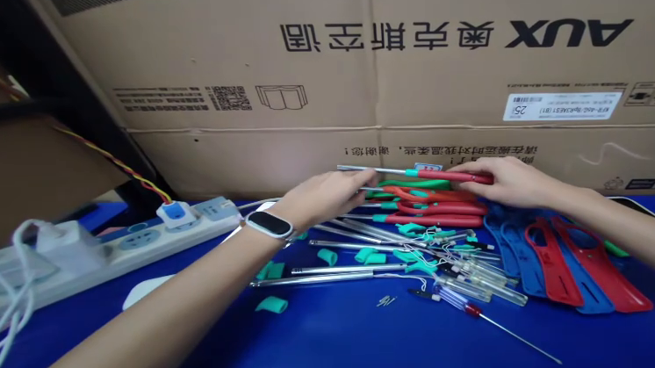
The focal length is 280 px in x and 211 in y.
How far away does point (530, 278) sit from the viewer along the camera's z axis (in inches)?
10.65

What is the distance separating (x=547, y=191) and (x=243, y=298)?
348mm

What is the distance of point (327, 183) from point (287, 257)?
134 mm

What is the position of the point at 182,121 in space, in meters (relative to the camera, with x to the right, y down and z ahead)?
(-0.190, -0.116, 0.442)

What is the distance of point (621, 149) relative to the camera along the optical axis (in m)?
0.318

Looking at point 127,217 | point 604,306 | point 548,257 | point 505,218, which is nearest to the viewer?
point 604,306

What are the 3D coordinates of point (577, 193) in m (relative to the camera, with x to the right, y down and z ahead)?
(0.247, 0.014, 0.232)

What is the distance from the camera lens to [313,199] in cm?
32.9

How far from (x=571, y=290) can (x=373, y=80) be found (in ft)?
1.229

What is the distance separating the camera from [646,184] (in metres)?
0.356

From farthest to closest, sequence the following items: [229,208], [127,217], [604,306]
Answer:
[127,217], [229,208], [604,306]

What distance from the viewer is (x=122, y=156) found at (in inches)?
20.85

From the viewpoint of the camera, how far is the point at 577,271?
0.866 ft

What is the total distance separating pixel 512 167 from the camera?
282 millimetres

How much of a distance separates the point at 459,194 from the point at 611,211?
210 mm

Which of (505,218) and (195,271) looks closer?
(195,271)

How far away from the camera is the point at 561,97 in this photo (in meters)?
0.286

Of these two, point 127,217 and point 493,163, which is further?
point 127,217

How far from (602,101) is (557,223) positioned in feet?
0.720

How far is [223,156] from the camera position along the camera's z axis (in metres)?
0.477

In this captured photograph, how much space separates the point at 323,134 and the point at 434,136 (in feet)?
0.522

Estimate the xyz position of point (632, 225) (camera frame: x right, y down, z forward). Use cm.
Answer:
(25.7, 5.0, 18.8)

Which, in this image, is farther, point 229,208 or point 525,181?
point 229,208
